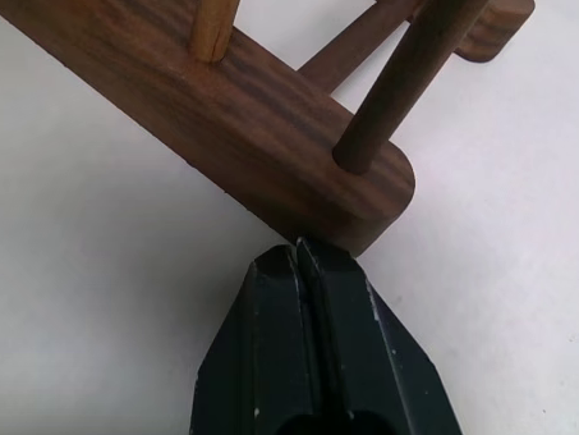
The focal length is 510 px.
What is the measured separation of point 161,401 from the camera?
0.280ft

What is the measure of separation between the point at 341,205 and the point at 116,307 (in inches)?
1.78

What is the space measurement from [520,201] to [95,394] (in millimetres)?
111

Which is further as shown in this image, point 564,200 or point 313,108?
point 564,200

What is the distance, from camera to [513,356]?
109mm

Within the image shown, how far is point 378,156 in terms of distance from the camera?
3.91 inches

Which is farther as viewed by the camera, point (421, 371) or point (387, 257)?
point (387, 257)

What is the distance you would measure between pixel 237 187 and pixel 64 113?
4.2 centimetres

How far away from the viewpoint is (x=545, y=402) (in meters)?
0.106

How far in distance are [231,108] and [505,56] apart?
0.375 ft

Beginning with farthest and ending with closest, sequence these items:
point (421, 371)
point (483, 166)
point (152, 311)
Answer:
point (483, 166) > point (152, 311) > point (421, 371)

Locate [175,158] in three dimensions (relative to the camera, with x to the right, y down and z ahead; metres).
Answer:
(-0.025, -0.013, 0.111)

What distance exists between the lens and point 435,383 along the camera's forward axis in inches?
2.56

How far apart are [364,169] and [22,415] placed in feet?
0.239

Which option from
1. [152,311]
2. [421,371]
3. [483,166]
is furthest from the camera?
[483,166]

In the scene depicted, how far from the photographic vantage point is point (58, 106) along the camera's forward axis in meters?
0.108

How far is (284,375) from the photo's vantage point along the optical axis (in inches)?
2.37

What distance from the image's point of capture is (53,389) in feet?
0.264

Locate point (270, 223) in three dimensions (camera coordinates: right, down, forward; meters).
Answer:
(-0.004, 0.001, 0.107)

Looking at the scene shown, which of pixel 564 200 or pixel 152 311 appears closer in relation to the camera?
pixel 152 311

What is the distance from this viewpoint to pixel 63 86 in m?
0.111

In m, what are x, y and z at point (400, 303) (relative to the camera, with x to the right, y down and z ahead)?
(0.023, 0.018, 0.108)

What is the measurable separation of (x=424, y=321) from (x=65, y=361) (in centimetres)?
7.1
